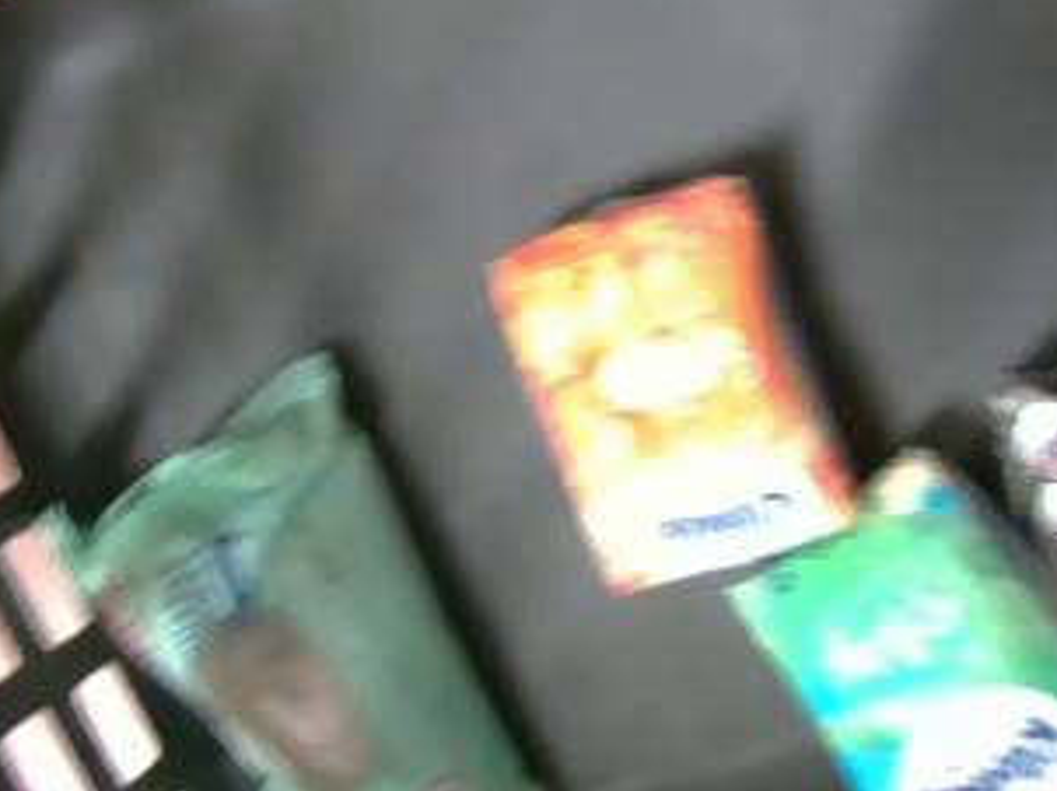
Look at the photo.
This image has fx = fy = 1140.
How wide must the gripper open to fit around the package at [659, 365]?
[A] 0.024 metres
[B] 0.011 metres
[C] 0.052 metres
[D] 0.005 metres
[C]
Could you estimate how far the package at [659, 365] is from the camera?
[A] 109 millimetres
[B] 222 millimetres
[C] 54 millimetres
[B]
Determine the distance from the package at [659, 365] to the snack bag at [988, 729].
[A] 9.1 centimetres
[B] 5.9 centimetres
[A]
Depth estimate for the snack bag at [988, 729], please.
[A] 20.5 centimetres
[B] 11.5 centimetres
[A]
